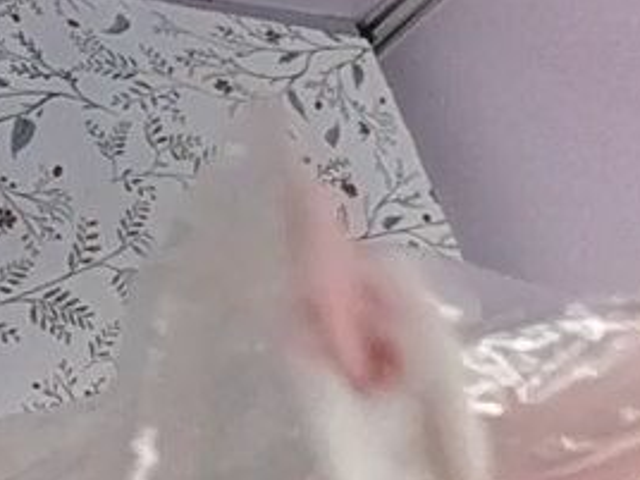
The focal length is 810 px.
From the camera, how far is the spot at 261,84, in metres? 0.628
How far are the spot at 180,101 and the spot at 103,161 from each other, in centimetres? 8.9
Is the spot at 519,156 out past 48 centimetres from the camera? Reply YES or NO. YES
